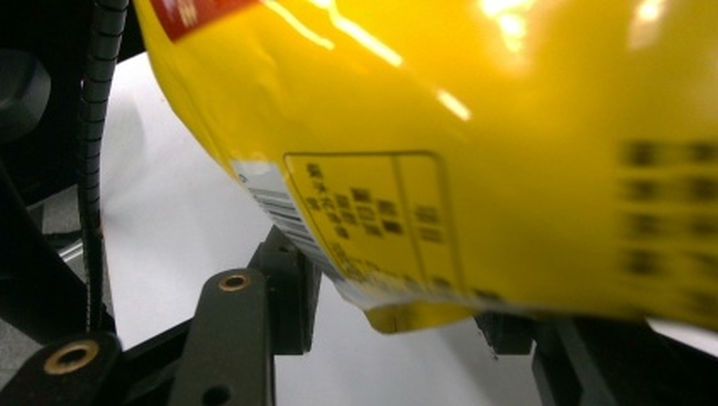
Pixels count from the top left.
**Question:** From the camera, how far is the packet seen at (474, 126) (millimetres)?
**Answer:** 50mm.

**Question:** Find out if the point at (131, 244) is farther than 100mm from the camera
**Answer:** Yes.

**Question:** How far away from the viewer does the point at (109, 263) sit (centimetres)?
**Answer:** 19.6cm.

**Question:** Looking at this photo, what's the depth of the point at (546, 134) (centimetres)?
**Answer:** 4.8cm.

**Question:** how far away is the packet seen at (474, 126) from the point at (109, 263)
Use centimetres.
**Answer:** 21.3cm.

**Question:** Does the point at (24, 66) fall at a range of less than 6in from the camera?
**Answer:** No.

